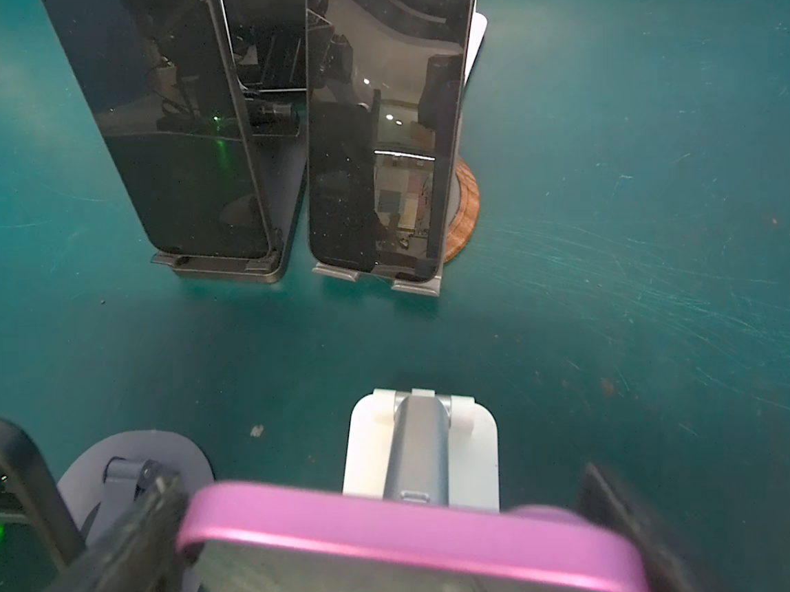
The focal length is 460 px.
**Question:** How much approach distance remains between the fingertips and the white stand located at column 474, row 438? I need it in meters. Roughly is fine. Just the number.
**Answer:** 0.09

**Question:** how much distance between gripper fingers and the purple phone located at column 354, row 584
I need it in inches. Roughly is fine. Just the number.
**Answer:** 1

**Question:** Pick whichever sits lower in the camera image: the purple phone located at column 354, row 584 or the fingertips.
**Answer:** The purple phone located at column 354, row 584

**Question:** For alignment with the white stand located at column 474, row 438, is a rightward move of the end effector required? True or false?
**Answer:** True

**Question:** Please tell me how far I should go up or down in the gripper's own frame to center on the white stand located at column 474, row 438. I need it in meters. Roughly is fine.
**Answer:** 0.09 down

